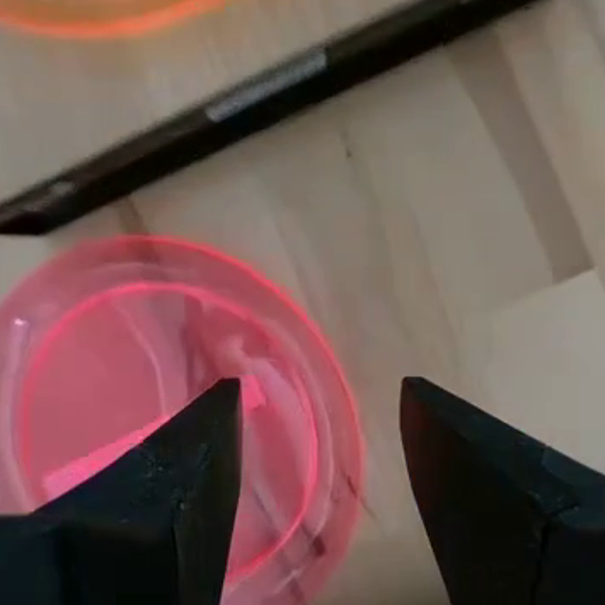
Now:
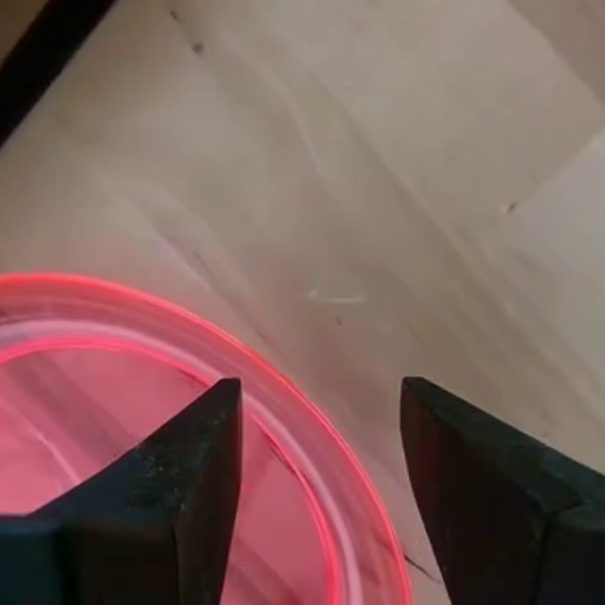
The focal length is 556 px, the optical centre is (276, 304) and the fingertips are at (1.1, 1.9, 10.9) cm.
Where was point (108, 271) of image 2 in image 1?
[244, 257]
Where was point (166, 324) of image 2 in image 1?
[267, 299]
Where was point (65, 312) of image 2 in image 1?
[204, 273]
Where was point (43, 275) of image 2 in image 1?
[200, 247]
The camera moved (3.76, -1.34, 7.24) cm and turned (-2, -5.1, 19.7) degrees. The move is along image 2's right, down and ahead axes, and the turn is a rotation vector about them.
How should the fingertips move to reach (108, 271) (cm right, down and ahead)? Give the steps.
Same point in image 1: (244, 257)
Lens distortion: small
With the camera's turn undone = (244, 257) rotated by (2, 5.1, -19.7) degrees = (275, 243)
Parallax in x = 275 − 108 = 167 px
Pixels from centre = 275 − 276 = -1 px
Depth = (focal length × move right − pixels from centre × move ahead) ÷ parallax = (556 × 3.76 − (-1) × 7.24) ÷ 167 = (2090.56 − (-7.24)) ÷ 167 = 2097.8 ÷ 167 = 12.6 cm
Right of the camera = (x − centre x) × depth ÷ focal length = (108 − 276) × 12.6 ÷ 556 = -3.8 cm
Down from the camera = (y − centre y) × depth ÷ focal length = (271 − 304) × 12.6 ÷ 556 = -0.7 cm
Offset = (right, down, depth) − fingertips = (-3.8, -0.7, 12.6) − (1.1, 1.9, 10.9) = (-4.9, -2.6, 1.7) cm
Would closing now pinch that exact spot? no
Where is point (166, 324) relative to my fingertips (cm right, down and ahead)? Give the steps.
Same point in image 1: (267, 299)
Lens distortion: small
With the camera's turn undone = (267, 299) rotated by (2, 5.1, -19.7) degrees = (311, 275)
Parallax in x = 311 − 166 = 145 px
Pixels from centre = 311 − 276 = 35 px
Depth = (focal length × move right − pixels from centre × move ahead) ÷ parallax = (556 × 3.76 − 35 × 7.24) ÷ 145 = (2090.56 − 253.4) ÷ 145 = 1837.16 ÷ 145 = 12.7 cm
Right of the camera = (x − centre x) × depth ÷ focal length = (166 − 276) × 12.7 ÷ 556 = -2.5 cm
Down from the camera = (y − centre y) × depth ÷ focal length = (324 − 304) × 12.7 ÷ 556 = 0.5 cm
Offset = (right, down, depth) − fingertips = (-2.5, 0.5, 12.7) − (1.1, 1.9, 10.9) = (-3.6, -1.4, 1.8) cm
Would closing now pinch that exact spot? no
